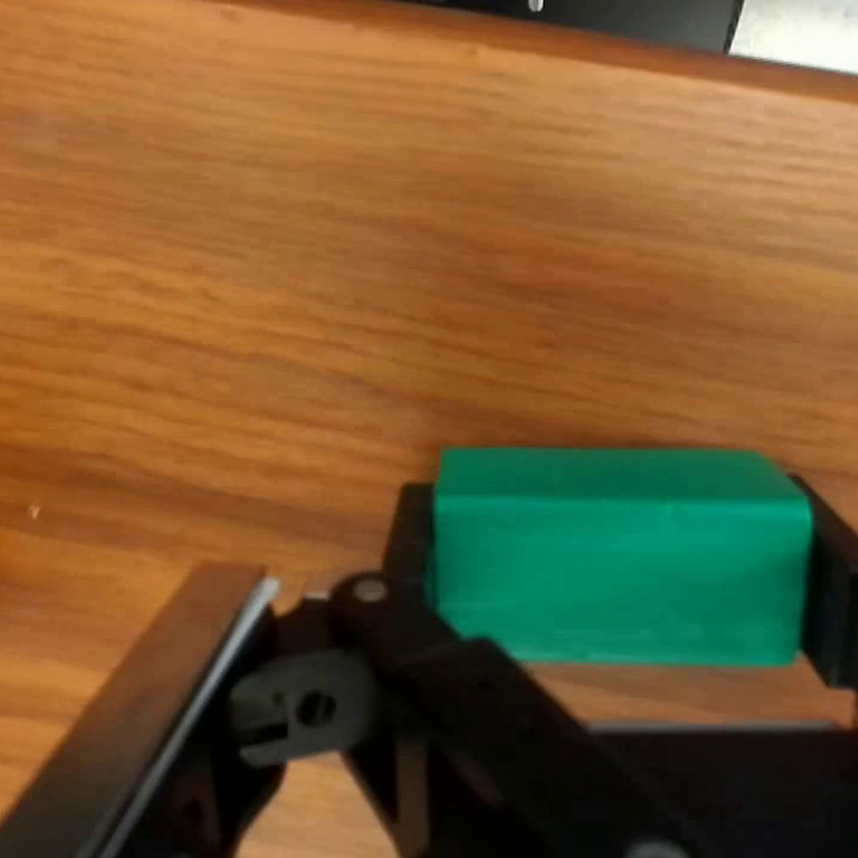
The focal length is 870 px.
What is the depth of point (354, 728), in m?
0.118
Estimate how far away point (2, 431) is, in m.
0.192
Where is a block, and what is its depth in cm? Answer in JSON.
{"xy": [620, 577], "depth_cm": 15.3}
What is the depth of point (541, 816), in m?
0.073
